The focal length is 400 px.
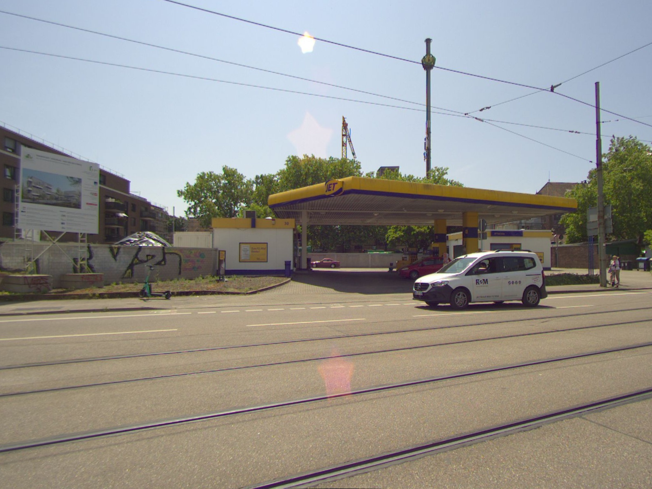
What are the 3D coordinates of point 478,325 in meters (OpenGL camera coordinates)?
(3.43, -1.74, -8.87)

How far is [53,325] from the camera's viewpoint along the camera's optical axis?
914cm

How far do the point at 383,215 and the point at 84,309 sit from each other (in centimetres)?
2683

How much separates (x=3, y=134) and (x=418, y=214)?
53.1m

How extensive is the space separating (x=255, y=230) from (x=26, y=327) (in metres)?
17.5

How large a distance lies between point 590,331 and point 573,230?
56.8 metres

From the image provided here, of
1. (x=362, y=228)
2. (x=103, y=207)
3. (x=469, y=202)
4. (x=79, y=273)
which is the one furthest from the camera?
(x=103, y=207)

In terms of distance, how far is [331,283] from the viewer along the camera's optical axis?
70.1 ft

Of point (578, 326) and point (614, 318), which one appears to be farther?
point (614, 318)

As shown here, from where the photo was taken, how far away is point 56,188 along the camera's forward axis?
16.7m

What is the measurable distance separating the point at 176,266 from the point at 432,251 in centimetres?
1803

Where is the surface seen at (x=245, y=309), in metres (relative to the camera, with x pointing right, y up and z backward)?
(-2.44, -1.90, -12.32)

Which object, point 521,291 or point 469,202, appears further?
point 469,202

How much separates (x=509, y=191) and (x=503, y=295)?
15141 millimetres

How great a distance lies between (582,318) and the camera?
9.74 m

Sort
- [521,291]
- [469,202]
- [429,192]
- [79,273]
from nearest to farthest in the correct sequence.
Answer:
[521,291] < [79,273] < [429,192] < [469,202]

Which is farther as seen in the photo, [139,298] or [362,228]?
[362,228]

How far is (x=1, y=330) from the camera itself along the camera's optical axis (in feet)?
28.3

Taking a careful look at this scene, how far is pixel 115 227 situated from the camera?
3198 inches

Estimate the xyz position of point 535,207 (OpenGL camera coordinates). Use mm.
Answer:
(14972, 2561, -28155)

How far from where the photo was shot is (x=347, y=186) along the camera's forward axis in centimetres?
2139

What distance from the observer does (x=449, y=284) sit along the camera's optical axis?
484 inches

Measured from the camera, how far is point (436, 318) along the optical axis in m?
9.93
